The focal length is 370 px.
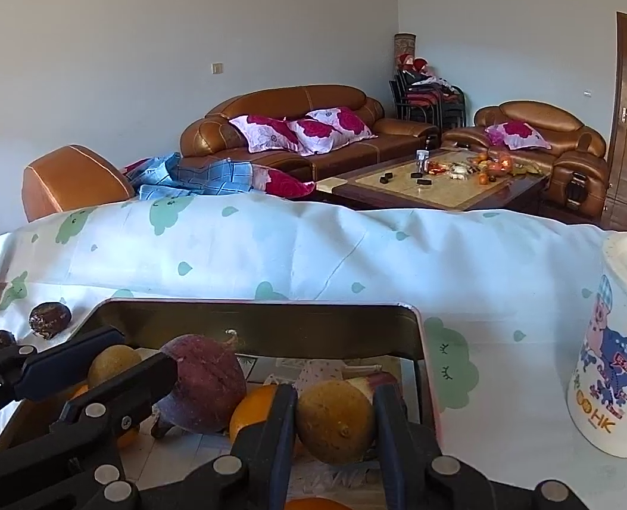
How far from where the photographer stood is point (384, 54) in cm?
384.6

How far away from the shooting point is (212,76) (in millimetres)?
2585

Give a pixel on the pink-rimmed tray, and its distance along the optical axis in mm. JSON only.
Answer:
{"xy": [267, 317], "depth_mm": 205}

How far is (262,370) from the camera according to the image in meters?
0.212

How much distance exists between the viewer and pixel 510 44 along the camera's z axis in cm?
310.3

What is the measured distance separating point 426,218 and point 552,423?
169 mm

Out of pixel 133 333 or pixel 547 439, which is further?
pixel 133 333

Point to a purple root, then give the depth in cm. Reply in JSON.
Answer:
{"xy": [205, 385], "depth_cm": 15.3}

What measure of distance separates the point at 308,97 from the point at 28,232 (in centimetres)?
296.8

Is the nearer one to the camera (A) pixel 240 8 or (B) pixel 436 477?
(B) pixel 436 477

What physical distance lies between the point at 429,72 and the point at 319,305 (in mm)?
4528

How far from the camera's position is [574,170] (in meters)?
2.363

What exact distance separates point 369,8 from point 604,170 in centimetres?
297.4

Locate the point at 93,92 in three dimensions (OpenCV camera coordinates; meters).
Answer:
(-1.483, -1.145, 1.983)

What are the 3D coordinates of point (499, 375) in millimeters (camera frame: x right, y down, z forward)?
(113, 70, 192)

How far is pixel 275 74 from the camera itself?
2984mm

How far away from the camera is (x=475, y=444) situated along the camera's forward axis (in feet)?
0.507

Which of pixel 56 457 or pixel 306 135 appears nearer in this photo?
pixel 56 457

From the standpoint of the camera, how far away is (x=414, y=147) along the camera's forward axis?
3.035 metres
